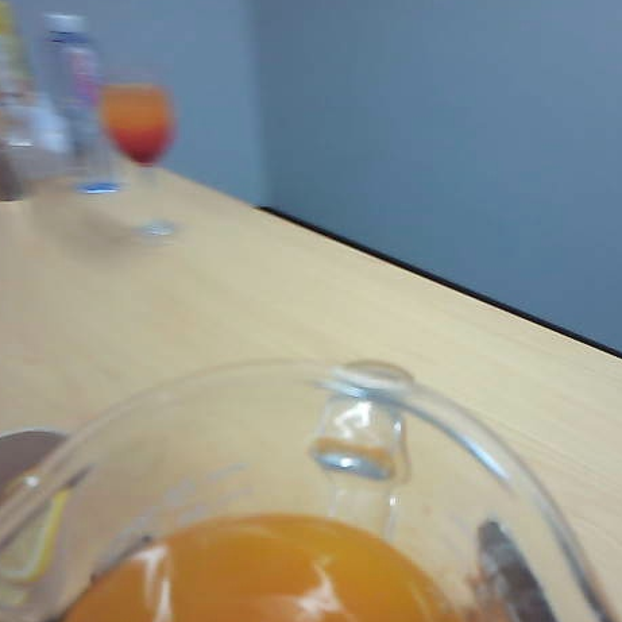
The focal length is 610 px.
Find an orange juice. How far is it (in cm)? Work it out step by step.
Location: (135, 109)
Edges: (136, 84), (136, 161)
Apparent span = 161 - 84 = 77 px
Actual span ~ 8.5 cm
Distance from the camera = focal length * actual span / apparent span = 610 * 8.5 / 77 = 67.3 cm
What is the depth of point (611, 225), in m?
1.617
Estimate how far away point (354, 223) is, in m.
2.381
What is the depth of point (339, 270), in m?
0.730
